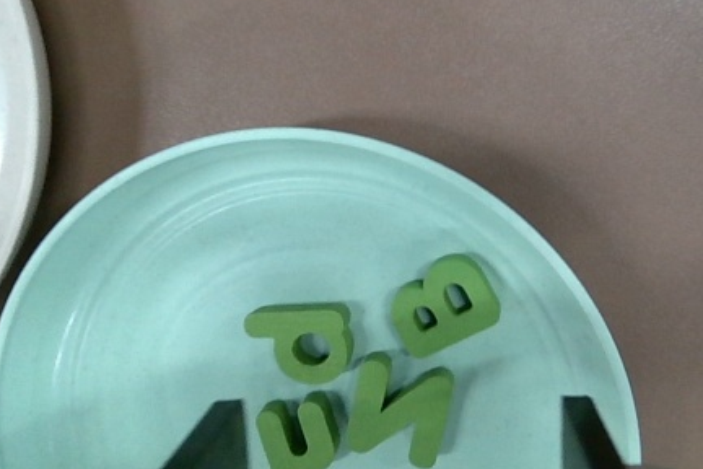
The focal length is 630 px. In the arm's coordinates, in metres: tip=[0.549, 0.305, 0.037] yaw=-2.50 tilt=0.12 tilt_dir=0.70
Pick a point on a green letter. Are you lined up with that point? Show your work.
Green letter: at (379, 417)
Spot straight below the gripper: (422, 364)
Error right in the picture: about -0.013 m
Error up in the picture: about -0.018 m
Picture right, in the arm's axes = (cos(yaw), sin(yaw)) = (cos(-2.50), sin(-2.50)) = (-0.801, -0.598)
Picture up, in the arm's axes = (-sin(yaw), cos(yaw)) = (0.598, -0.801)
Move = error right * picture right + error up * picture up = -0.013 * (-0.801, -0.598) + (-0.018) * (0.598, -0.801) = (0.000, 0.022) m
Target = tip + move = (0.549, 0.305) + (0.000, 0.022) = (0.549, 0.327) m
Length of the move = sqrt(0.000^2 + 0.022^2) = 0.022 m
Lined up (within 0.02 m)? 0.022 >= 0.02, so no
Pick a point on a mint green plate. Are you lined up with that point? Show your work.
Mint green plate: at (119, 344)
Spot straight below the gripper: (422, 364)
Error right in the picture: about -0.103 m
Error up in the picture: about 0.002 m
Picture right, in the arm's axes = (cos(yaw), sin(yaw)) = (cos(-2.50), sin(-2.50)) = (-0.801, -0.598)
Picture up, in the arm's axes = (-sin(yaw), cos(yaw)) = (0.598, -0.801)
Move = error right * picture right + error up * picture up = -0.103 * (-0.801, -0.598) + 0.002 * (0.598, -0.801) = (0.084, 0.060) m
Target = tip + move = (0.549, 0.305) + (0.084, 0.060) = (0.633, 0.365) m
Length of the move = sqrt(0.084^2 + 0.060^2) = 0.103 m
Lined up (within 0.02 m)? 0.103 >= 0.02, so no
